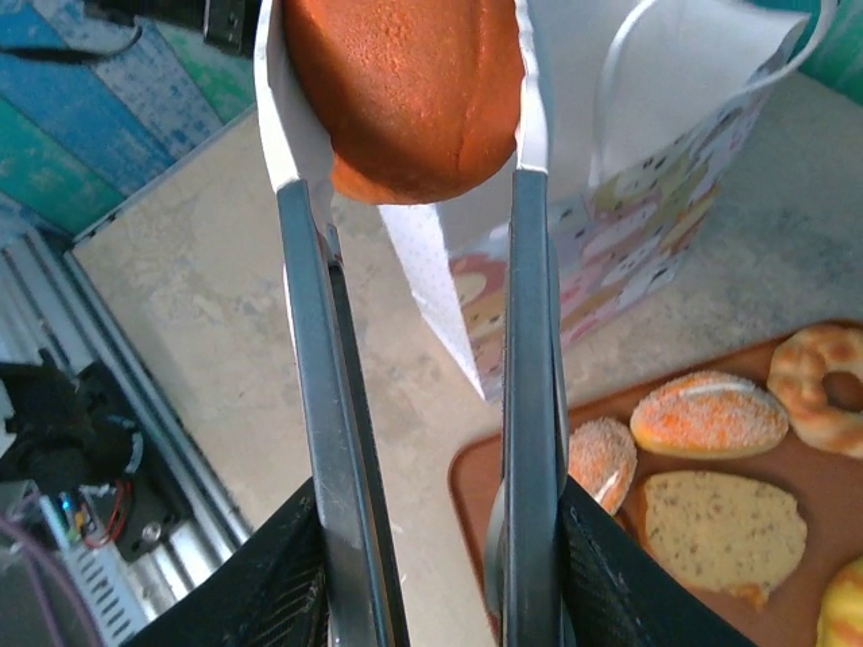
how long the round bun at (708, 414) in real life
Measure in m.
0.111
How wide is the round bun at (708, 414) where the fingers would close on it, in m?
0.067
